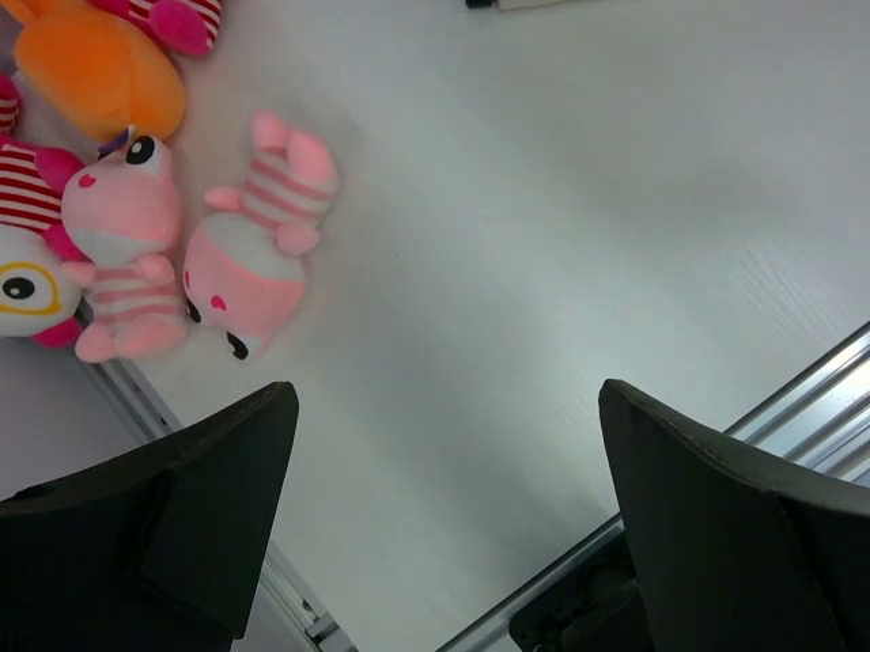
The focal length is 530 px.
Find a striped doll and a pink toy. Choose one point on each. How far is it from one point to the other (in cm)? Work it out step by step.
Striped doll: pixel (185, 26), depth: about 44.6 cm
Pink toy: pixel (242, 264), depth: about 41.9 cm
Difference in the image plane: about 21.4 cm
Depth difference = 44.6 - 41.9 = 2.7 cm
Total distance = sqrt(difference in the image plane^2 + depth difference^2) = sqrt(21.4^2 + 2.7^2) = 21.6 cm
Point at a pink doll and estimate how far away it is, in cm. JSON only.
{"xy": [37, 298], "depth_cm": 47.0}
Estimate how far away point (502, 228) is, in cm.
47.0
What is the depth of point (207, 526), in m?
0.096
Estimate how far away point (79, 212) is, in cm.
42.7
